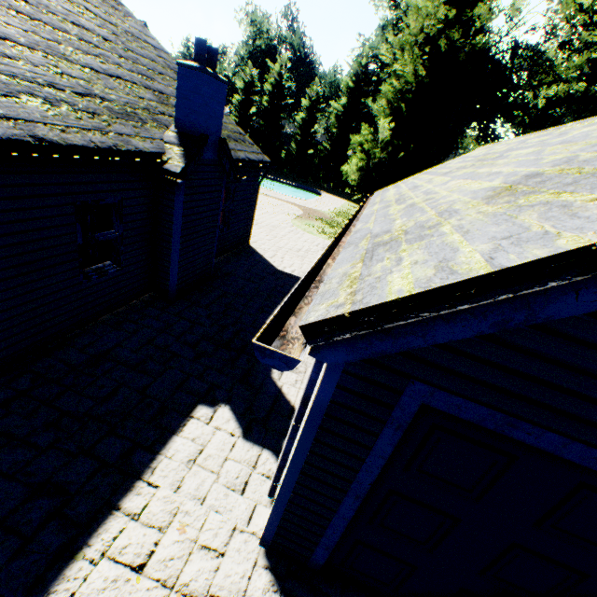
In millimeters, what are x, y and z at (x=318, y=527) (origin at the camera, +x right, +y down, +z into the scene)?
(216, 2468, 3217)

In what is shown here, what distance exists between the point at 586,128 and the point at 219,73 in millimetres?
66718

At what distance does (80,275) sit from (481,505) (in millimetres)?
6811

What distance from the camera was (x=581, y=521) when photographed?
2.38m

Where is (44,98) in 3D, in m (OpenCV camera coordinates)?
(-3.75, -2.95, 4.41)

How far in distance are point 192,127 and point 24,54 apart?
8.89ft

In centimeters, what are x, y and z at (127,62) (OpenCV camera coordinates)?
(-387, -534, 675)

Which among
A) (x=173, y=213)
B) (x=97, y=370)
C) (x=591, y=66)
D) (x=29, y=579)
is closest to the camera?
(x=29, y=579)

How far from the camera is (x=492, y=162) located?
16.0ft

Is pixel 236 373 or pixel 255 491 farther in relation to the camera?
pixel 236 373

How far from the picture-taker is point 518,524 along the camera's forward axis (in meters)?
2.56

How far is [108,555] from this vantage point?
3.21 m

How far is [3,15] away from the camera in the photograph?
14.8 ft

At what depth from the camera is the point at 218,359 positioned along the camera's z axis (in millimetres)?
6293

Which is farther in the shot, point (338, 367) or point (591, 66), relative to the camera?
point (591, 66)

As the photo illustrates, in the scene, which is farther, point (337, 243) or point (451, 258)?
point (337, 243)

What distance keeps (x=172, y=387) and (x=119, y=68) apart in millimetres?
6772

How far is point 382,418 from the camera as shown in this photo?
245 centimetres

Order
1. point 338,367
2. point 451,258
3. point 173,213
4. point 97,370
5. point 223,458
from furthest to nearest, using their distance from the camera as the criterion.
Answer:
point 173,213 > point 97,370 > point 223,458 > point 338,367 > point 451,258

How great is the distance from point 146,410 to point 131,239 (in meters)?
3.77

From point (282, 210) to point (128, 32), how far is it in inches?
567

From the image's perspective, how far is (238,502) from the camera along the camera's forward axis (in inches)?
157

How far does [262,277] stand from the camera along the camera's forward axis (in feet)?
34.4
